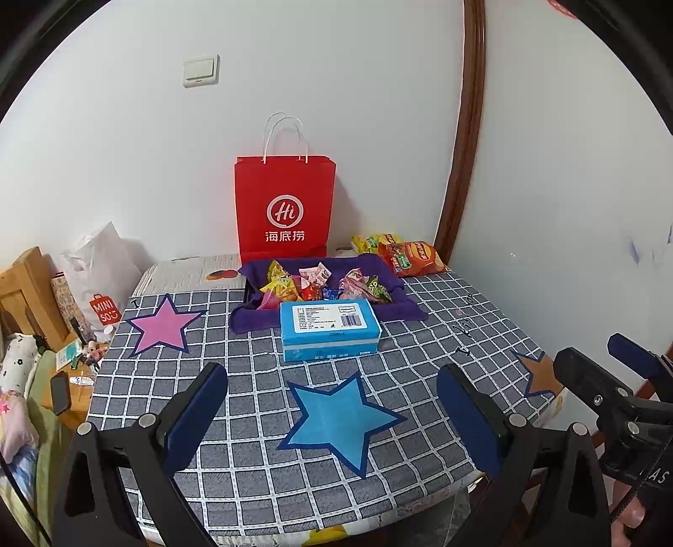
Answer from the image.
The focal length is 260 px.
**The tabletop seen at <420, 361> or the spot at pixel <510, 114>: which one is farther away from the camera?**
The spot at pixel <510, 114>.

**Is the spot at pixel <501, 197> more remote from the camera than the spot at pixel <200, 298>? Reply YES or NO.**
YES.

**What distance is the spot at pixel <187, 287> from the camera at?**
549 mm.

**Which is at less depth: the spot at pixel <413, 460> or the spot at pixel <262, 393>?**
The spot at pixel <413, 460>.

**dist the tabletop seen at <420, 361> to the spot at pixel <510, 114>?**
752 mm.

